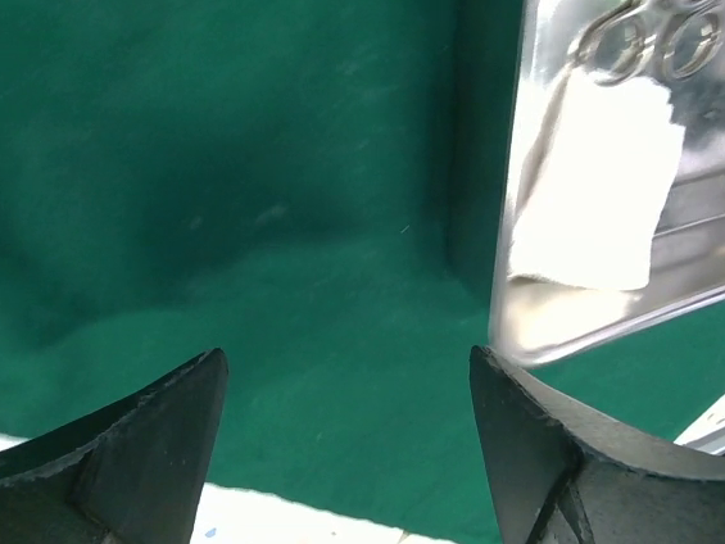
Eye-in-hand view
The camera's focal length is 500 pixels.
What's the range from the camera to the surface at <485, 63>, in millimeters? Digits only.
149
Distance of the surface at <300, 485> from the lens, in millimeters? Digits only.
245
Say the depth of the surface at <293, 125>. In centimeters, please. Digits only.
15.1
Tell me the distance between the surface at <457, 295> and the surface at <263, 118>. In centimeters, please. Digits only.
11.1
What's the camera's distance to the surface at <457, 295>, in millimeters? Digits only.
214
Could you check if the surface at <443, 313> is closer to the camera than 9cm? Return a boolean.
False
